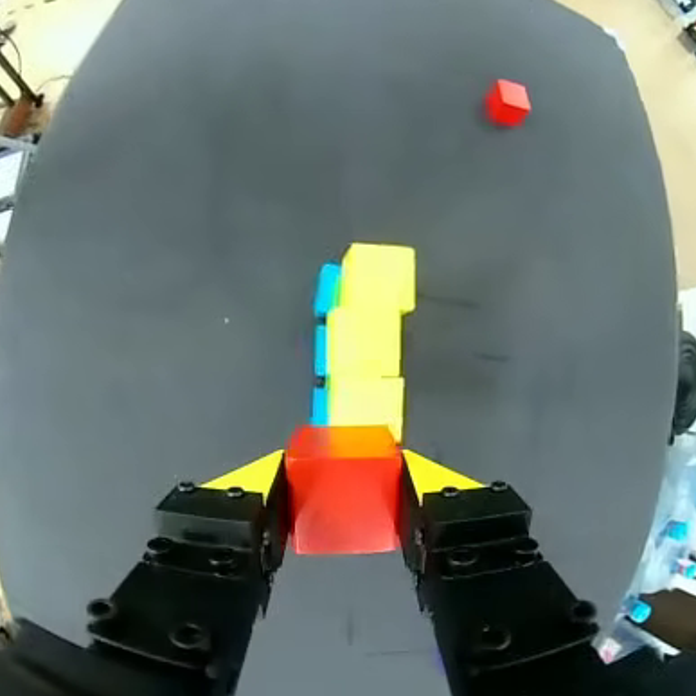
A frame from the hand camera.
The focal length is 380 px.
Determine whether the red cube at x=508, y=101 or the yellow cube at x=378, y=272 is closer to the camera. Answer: I'd say the yellow cube.
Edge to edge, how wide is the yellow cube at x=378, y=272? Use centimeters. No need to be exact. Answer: About 3 cm across.
